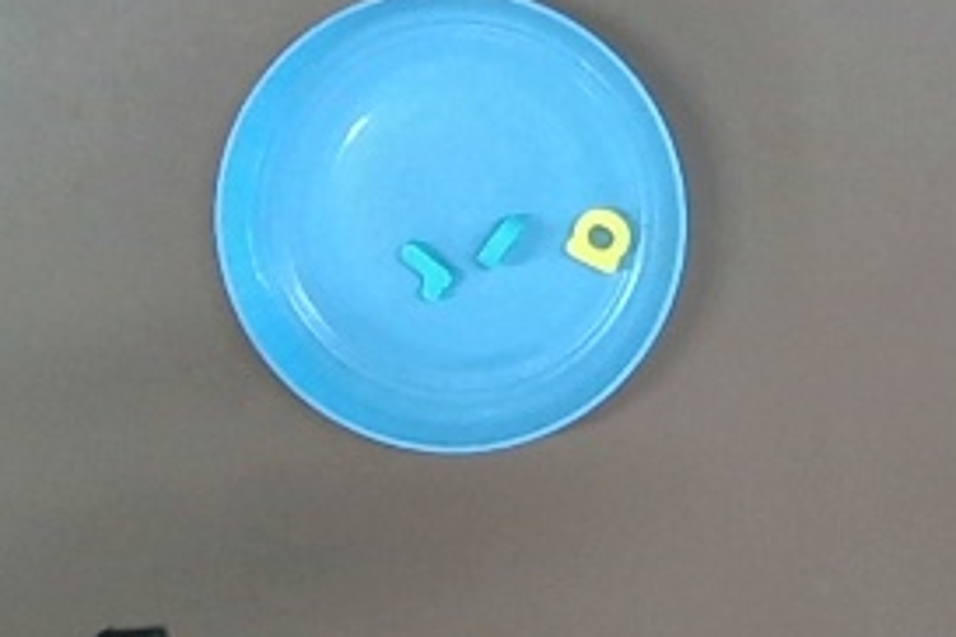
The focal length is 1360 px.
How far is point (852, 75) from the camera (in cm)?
58.7
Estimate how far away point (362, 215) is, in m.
0.590
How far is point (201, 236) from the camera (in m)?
0.596
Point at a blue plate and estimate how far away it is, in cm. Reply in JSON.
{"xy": [428, 117], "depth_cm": 58.7}
